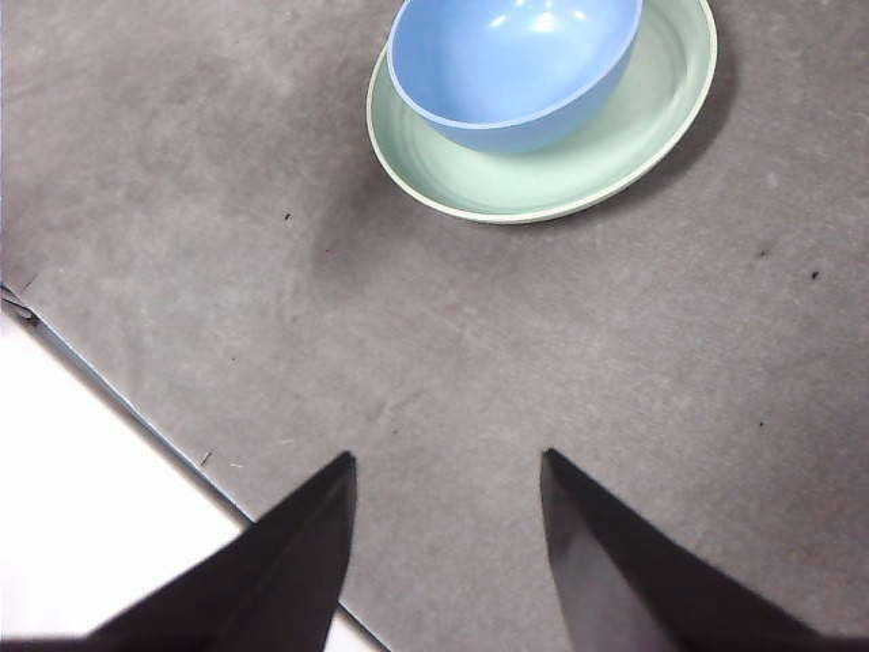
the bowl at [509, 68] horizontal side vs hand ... Right
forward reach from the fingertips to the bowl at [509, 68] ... 302 mm
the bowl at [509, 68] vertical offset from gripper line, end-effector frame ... Up by 82 mm
